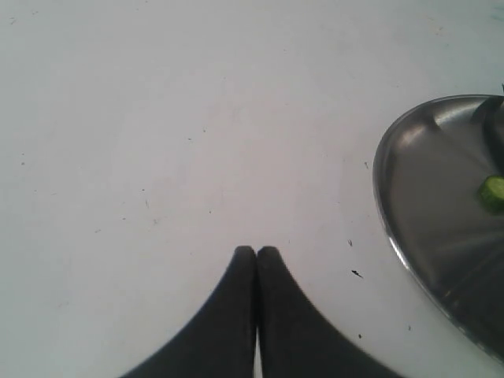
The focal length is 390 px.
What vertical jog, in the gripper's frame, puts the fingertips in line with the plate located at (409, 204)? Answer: Down: 47 millimetres
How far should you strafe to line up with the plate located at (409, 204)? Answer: Right: 111 millimetres
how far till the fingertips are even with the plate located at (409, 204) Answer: Approx. 150 millimetres
